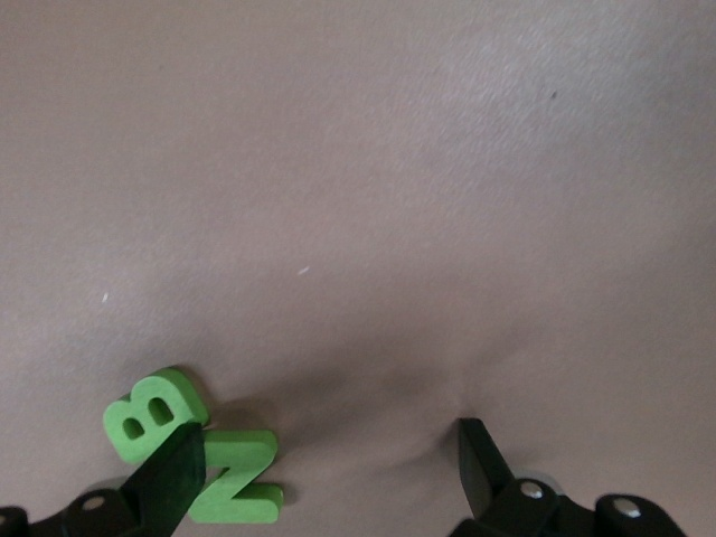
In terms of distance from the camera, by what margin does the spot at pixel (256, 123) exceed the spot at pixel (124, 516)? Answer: 4.1 cm.
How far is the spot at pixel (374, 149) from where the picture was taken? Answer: 13.7 cm.
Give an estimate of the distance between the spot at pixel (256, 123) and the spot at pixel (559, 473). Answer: 15.3 cm.
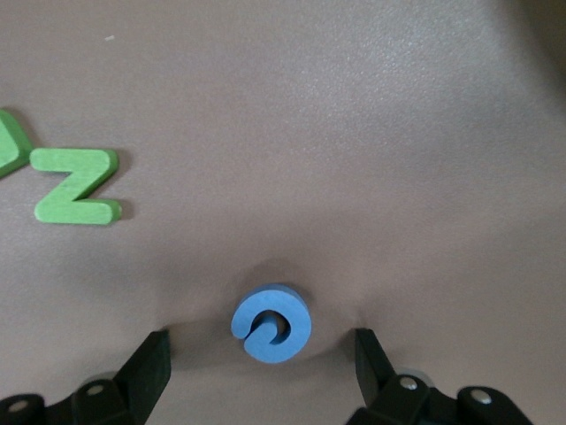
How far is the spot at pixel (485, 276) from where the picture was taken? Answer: 14.2 cm.
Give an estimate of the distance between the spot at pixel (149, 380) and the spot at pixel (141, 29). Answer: 13.4 cm.
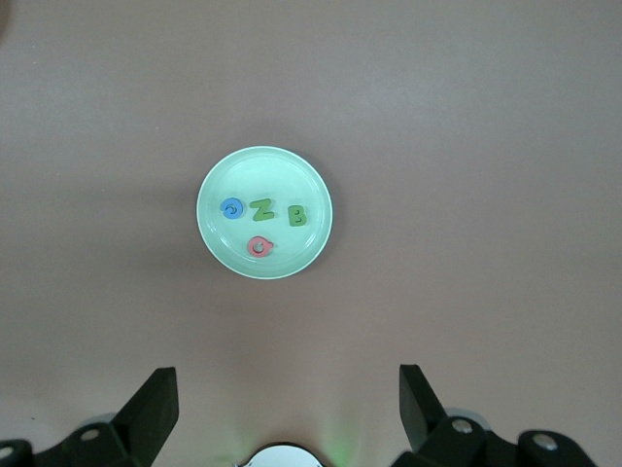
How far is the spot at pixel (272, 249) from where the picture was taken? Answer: 58.4 cm.
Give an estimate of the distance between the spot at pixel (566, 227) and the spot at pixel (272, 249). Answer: 45.1 cm.
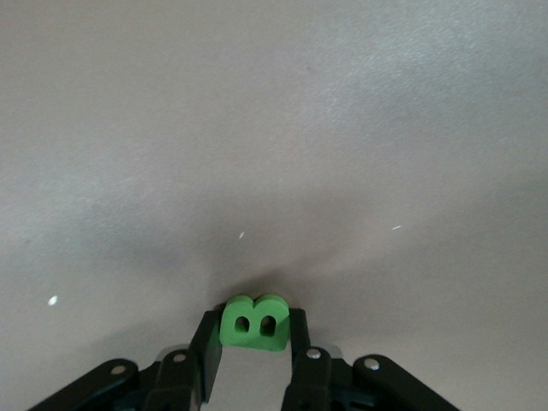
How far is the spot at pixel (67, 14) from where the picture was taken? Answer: 14.5 cm.
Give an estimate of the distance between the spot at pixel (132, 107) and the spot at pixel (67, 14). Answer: 4.9 cm.
